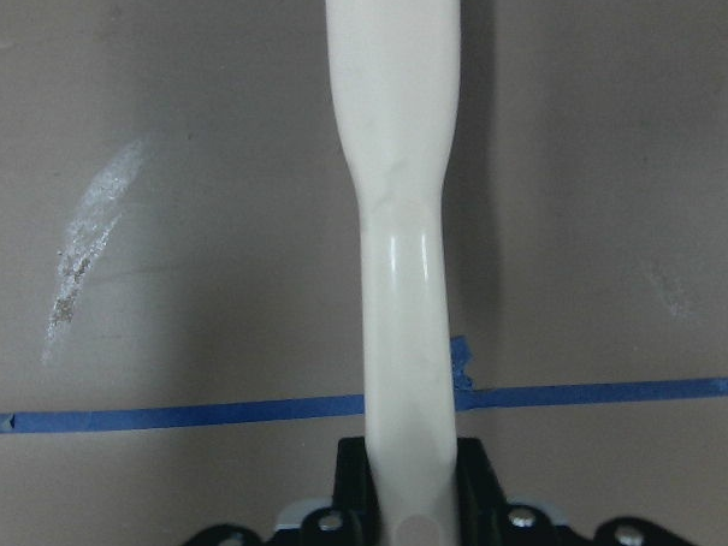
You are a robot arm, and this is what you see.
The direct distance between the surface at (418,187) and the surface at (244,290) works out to 12.8 cm.
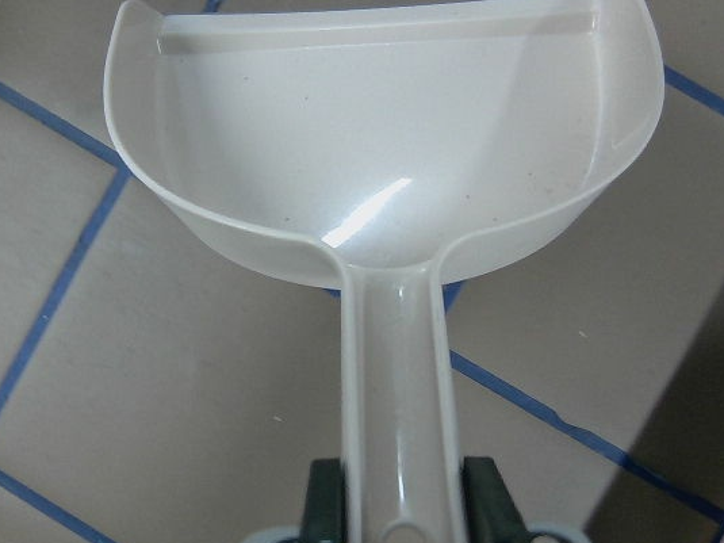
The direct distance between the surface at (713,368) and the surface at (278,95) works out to 32.5 cm.
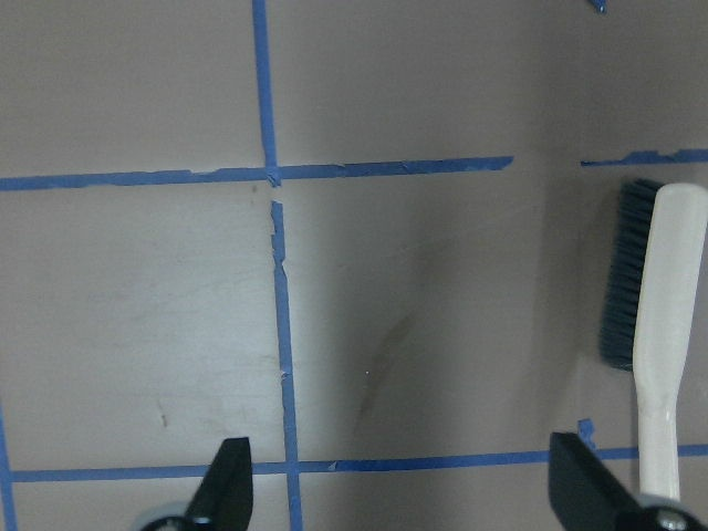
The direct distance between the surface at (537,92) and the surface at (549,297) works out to 15.8 cm.
